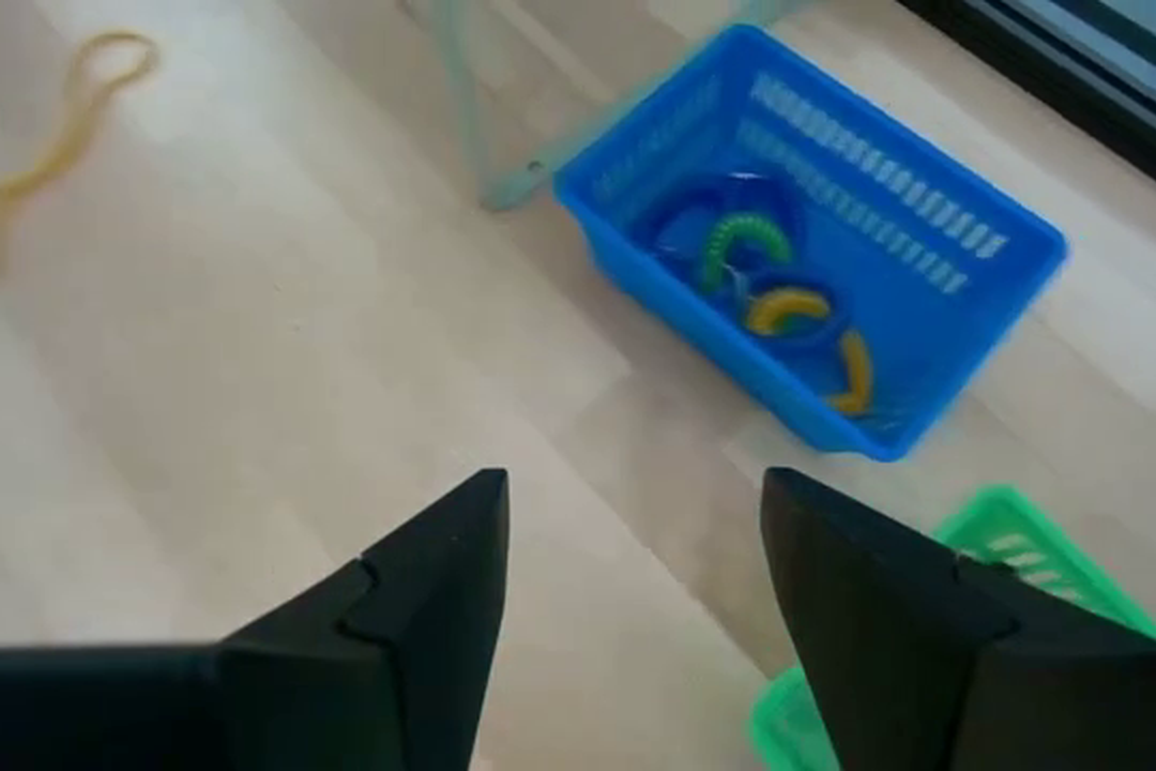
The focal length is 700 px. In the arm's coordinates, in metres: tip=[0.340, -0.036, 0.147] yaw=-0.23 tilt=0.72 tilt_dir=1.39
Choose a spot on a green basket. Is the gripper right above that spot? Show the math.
Green basket: pixel (1011, 545)
Where the gripper would land: (627, 586)
Offset right in the picture ≈ 0.123 m
Offset up in the picture ≈ 0.009 m
Picture right, in the arm's axes = (cos(yaw), sin(yaw)) = (cos(-0.23), sin(-0.23)) = (0.974, -0.228)
Picture up, in the arm's axes = (-sin(yaw), cos(yaw)) = (0.228, 0.974)
Move = offset right × picture right + offset up × picture up = 0.123 × (0.974, -0.228) + 0.009 × (0.228, 0.974) = (0.122, -0.019) m
Target = tip + move = (0.340, -0.036) + (0.122, -0.019) = (0.462, -0.055) m
Length of the move = √(0.122² + (-0.019)²) = 0.123 m
Lined up (within 0.02 m)? 0.123 ≥ 0.02, so no
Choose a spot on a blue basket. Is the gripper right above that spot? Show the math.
Blue basket: pixel (818, 255)
Where the gripper would land: (627, 586)
Offset right in the picture ≈ 0.086 m
Offset up in the picture ≈ 0.139 m
Picture right, in the arm's axes = (cos(yaw), sin(yaw)) = (cos(-0.23), sin(-0.23)) = (0.974, -0.228)
Picture up, in the arm's axes = (-sin(yaw), cos(yaw)) = (0.228, 0.974)
Move = offset right × picture right + offset up × picture up = 0.086 × (0.974, -0.228) + 0.139 × (0.228, 0.974) = (0.115, 0.116) m
Target = tip + move = (0.340, -0.036) + (0.115, 0.116) = (0.455, 0.080) m
Length of the move = √(0.115² + 0.116²) = 0.163 m
Lined up (within 0.02 m)? 0.163 ≥ 0.02, so no
